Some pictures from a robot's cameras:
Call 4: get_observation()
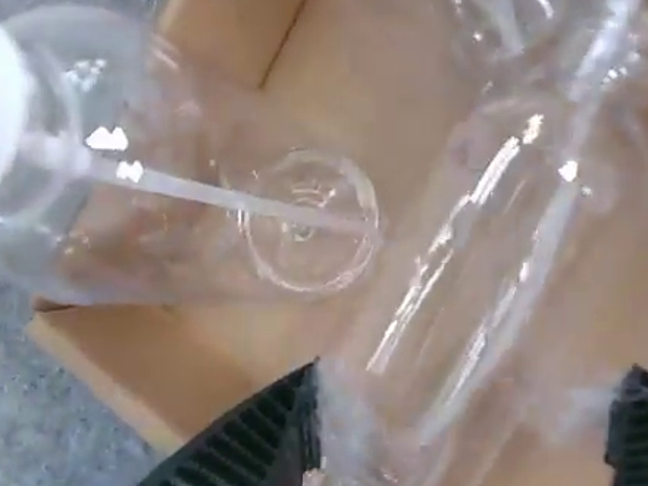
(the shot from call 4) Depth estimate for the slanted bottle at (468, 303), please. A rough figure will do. 145 millimeters.
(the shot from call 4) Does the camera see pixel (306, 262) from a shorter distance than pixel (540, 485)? No.
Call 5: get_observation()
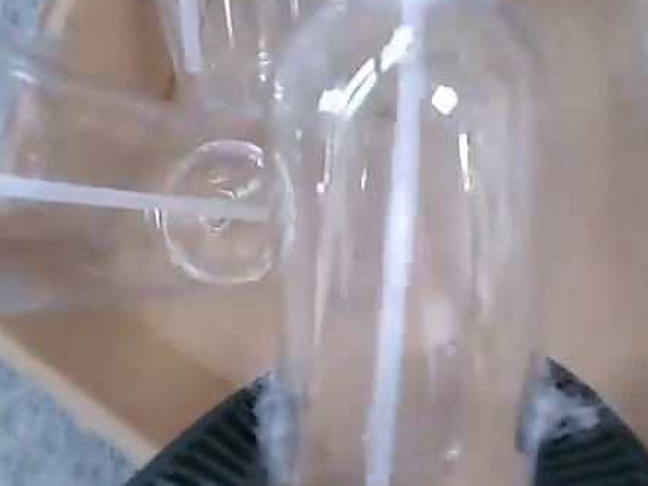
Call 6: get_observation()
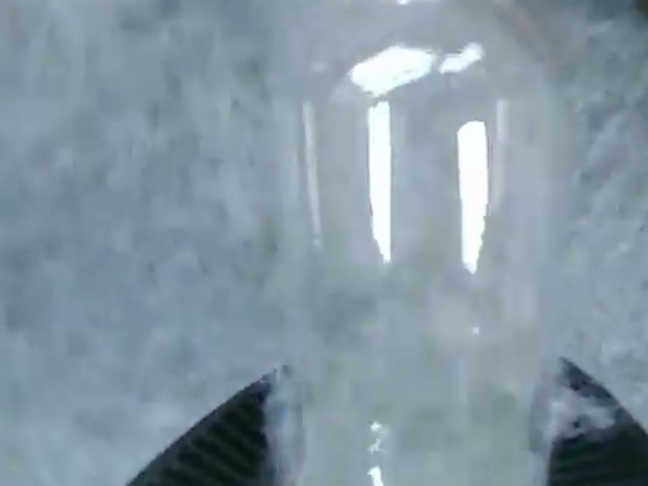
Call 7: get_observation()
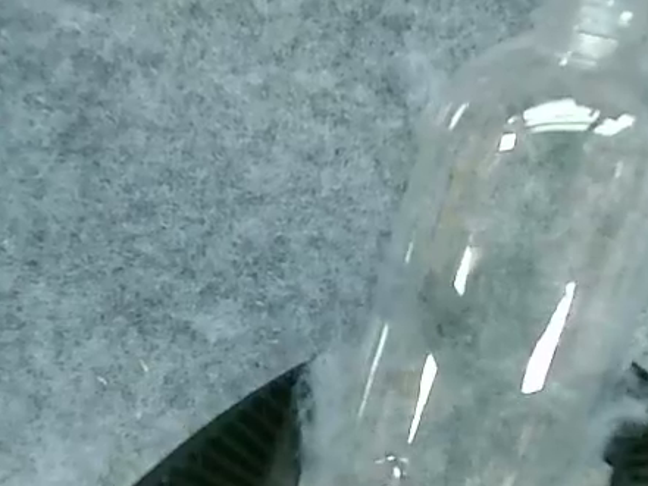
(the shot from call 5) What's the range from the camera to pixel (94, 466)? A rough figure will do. 180 millimeters.
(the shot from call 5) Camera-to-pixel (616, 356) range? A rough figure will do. 132 millimeters.
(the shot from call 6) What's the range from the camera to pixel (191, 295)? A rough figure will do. 166 millimeters.
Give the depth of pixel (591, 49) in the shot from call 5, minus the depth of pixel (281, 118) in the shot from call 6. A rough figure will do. -21 millimeters.
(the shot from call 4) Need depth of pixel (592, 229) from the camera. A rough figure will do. 138 millimeters.
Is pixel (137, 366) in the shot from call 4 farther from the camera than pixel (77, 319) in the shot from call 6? No.
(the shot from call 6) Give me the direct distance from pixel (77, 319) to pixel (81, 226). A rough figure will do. 24 millimeters.
